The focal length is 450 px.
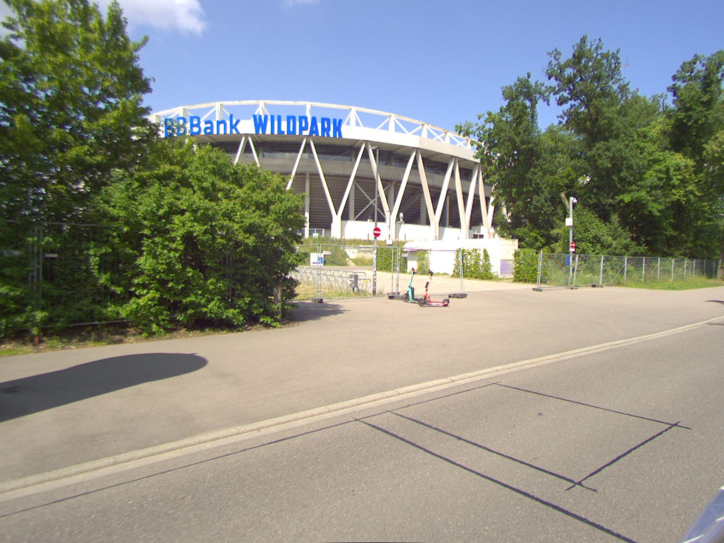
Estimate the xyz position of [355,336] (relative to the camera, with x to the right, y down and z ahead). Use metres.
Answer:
(-0.12, 1.27, 9.05)

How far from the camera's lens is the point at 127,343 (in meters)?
8.23

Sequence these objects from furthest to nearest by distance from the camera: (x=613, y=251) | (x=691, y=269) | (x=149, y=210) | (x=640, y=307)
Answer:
(x=691, y=269)
(x=613, y=251)
(x=640, y=307)
(x=149, y=210)

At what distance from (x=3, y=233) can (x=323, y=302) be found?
9670 mm

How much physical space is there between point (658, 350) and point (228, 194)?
30.8 ft

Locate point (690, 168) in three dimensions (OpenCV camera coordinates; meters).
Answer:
(28.87, -8.76, 38.59)

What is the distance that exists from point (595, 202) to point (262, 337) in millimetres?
37692

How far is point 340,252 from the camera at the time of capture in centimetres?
6456

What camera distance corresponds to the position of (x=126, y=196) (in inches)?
350

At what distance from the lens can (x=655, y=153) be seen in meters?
40.0

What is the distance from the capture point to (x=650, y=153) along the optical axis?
35.1m

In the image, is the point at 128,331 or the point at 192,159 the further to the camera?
the point at 192,159

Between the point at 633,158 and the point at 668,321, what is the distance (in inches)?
1007

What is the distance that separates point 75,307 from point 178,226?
7.43 feet

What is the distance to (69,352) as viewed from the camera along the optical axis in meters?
7.29

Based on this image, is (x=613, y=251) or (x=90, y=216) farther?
(x=613, y=251)

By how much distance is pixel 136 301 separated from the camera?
8.51m

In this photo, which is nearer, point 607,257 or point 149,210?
point 149,210

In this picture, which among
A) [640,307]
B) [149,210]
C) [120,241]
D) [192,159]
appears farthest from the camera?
[640,307]

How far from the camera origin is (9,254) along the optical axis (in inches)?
299

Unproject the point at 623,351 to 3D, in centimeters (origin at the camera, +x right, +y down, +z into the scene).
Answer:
(489, 144, 829)

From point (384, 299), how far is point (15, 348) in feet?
39.3

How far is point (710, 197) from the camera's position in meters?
41.1
